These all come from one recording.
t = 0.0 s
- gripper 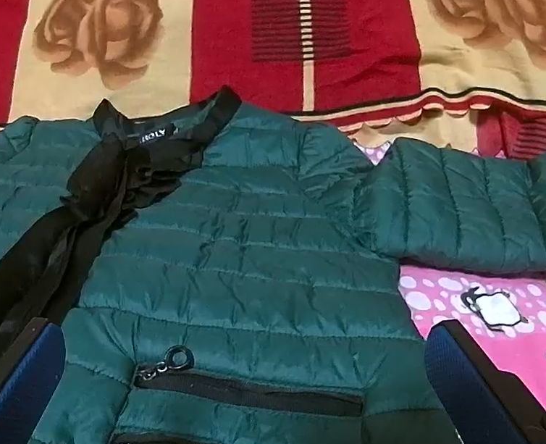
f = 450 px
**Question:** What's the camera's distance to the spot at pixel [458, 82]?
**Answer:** 482 mm

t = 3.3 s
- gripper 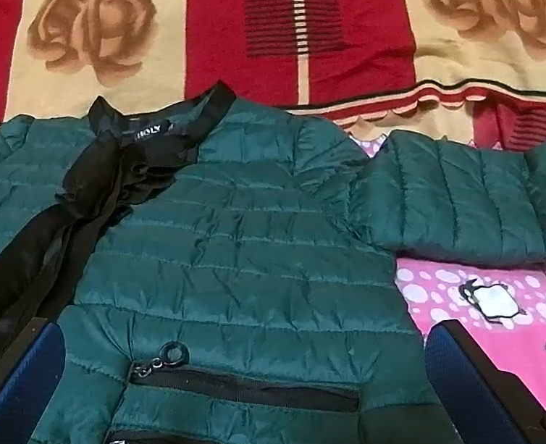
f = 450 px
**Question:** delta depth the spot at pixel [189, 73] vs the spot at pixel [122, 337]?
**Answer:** 291 mm

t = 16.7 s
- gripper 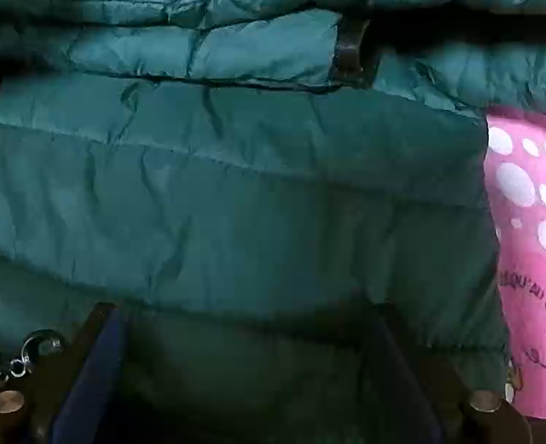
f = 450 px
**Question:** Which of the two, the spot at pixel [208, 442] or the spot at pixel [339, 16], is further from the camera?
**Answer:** The spot at pixel [339, 16]

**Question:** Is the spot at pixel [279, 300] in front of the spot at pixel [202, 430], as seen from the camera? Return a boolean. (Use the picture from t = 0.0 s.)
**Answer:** False

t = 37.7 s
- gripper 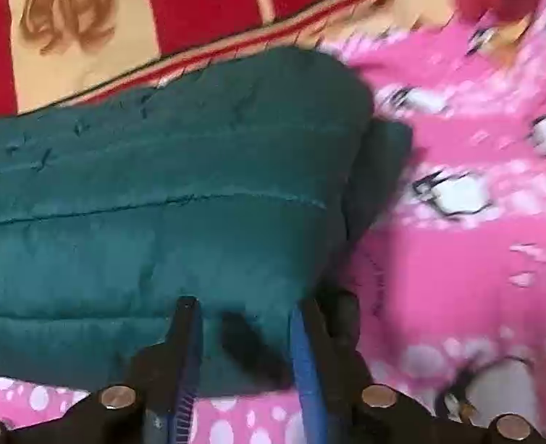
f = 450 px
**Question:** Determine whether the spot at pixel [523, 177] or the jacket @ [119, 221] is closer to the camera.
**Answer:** The jacket @ [119, 221]

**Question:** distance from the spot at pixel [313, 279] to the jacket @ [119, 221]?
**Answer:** 82 mm

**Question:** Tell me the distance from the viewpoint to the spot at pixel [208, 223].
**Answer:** 159 mm

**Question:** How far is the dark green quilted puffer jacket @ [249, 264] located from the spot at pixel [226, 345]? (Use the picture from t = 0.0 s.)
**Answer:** 76 mm

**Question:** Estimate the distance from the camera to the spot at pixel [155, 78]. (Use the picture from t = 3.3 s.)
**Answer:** 517 mm

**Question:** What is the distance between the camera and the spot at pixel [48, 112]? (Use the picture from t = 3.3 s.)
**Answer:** 533 mm

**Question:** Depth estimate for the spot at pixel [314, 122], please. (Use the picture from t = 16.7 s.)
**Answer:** 149 mm

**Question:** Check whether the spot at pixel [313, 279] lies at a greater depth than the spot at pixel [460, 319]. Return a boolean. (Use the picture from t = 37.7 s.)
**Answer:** False

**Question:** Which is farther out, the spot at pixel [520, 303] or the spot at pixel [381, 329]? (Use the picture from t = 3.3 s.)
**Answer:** The spot at pixel [520, 303]

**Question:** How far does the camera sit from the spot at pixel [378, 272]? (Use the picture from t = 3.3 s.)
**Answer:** 292 mm

